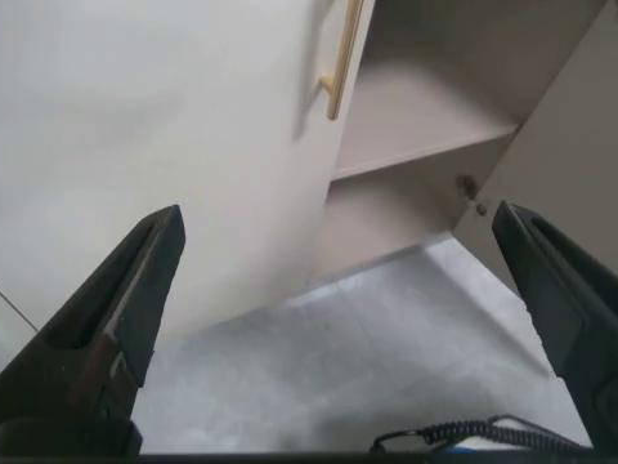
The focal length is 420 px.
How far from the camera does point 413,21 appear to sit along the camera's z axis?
2.825 ft

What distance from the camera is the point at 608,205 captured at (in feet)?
2.10

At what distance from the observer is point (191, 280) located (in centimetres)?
61.2

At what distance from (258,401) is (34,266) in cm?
46.7

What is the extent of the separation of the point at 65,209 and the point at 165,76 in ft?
0.56

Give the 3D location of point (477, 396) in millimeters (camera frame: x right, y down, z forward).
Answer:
(351, 343, 858)

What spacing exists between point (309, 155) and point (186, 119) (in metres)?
0.17

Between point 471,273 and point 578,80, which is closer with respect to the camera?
point 578,80

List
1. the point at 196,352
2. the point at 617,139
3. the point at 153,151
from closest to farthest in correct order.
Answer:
the point at 153,151 < the point at 617,139 < the point at 196,352

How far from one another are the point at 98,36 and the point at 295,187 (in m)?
0.30

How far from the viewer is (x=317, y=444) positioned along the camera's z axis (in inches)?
29.09

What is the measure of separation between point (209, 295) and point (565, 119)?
63.7 cm

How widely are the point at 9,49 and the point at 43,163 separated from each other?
104 mm

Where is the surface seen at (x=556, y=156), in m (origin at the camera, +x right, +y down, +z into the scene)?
(0.413, -0.126, 0.687)

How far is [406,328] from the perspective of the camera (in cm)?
90.8

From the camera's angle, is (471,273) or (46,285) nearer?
(46,285)

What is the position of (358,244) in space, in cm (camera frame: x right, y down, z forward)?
(9.9, 2.4, 83.2)

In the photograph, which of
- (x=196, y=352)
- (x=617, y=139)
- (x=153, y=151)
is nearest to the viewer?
(x=153, y=151)

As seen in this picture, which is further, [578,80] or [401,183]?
[401,183]

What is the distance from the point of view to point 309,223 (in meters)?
0.64

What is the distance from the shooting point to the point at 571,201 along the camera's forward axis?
69.1 centimetres

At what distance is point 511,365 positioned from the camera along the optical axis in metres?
0.91

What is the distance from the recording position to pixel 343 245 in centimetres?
82.2
